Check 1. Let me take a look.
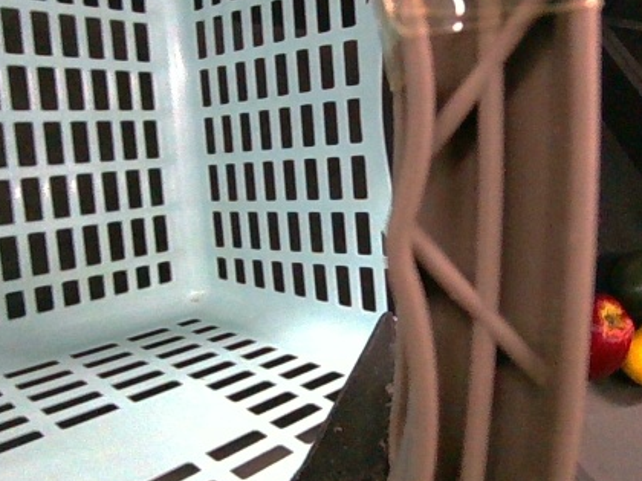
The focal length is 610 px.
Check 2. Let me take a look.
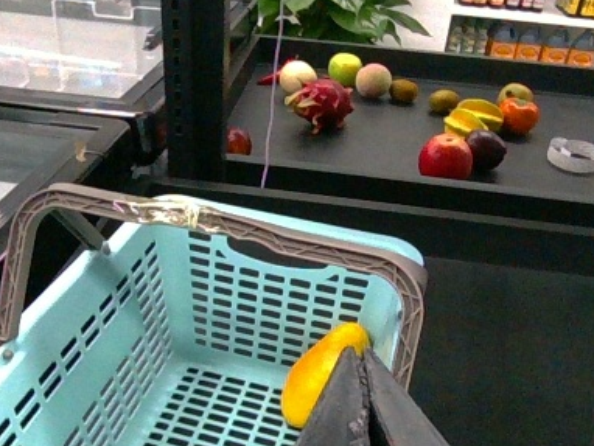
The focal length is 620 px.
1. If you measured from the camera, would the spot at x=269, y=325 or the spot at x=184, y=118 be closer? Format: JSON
{"estimate": "spot at x=269, y=325"}
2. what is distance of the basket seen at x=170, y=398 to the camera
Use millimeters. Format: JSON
{"estimate_mm": 656}
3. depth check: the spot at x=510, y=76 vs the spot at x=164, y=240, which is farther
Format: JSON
{"estimate": "spot at x=510, y=76"}
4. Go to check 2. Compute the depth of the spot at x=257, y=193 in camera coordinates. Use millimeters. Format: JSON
{"estimate_mm": 929}
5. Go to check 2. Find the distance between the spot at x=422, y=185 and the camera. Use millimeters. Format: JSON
{"estimate_mm": 1008}
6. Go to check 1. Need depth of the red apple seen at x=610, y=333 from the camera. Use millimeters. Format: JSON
{"estimate_mm": 547}
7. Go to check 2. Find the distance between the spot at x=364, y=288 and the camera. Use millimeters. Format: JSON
{"estimate_mm": 629}
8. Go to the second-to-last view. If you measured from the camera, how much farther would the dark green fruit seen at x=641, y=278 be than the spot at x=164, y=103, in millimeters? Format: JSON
{"estimate_mm": 307}
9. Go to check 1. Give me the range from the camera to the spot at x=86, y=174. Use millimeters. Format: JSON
{"estimate_mm": 326}
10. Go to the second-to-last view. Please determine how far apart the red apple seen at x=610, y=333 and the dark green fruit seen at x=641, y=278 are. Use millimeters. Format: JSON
{"estimate_mm": 142}
